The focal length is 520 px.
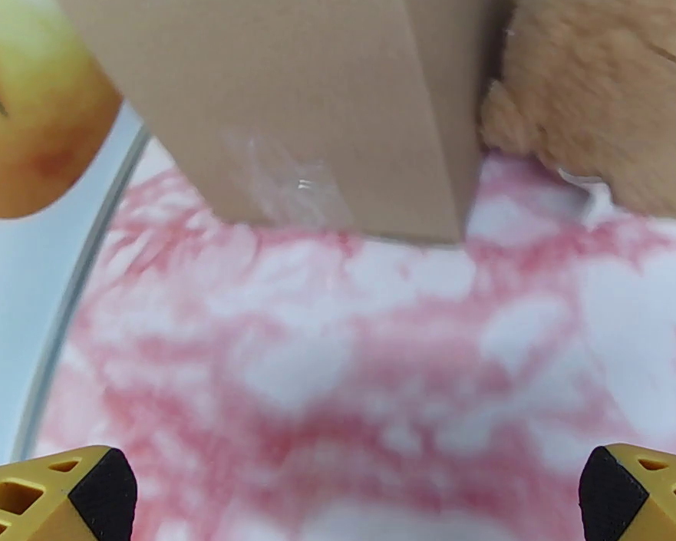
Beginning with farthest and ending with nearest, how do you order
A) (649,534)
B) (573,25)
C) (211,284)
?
1. (211,284)
2. (573,25)
3. (649,534)

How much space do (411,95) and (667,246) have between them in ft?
0.429

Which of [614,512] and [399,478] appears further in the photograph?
[399,478]

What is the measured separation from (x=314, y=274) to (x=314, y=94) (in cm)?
9.4

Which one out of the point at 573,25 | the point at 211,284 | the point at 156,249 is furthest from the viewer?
the point at 156,249

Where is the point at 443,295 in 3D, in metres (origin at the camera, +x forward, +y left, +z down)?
(0.214, -0.044, 0.011)

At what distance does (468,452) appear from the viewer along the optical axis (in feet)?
0.583

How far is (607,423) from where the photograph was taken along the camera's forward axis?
164mm

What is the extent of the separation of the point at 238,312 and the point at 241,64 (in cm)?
11.9

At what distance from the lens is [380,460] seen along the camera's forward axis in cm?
18.6

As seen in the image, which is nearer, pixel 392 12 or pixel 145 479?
pixel 392 12

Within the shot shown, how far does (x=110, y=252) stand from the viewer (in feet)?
0.971

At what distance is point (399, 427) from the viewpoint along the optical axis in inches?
7.53

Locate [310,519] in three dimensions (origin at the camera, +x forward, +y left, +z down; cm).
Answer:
(18.2, 1.1, 9.6)

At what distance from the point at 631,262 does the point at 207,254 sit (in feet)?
0.676

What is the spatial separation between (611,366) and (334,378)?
111 mm

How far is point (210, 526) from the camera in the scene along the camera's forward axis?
191 mm

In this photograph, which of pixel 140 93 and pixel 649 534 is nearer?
pixel 649 534

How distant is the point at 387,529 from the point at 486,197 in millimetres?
150

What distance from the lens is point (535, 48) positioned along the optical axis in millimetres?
170

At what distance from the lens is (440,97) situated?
0.165m

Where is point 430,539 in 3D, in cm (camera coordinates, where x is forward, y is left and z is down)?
(16.5, -3.2, 9.8)

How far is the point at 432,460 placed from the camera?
180 millimetres
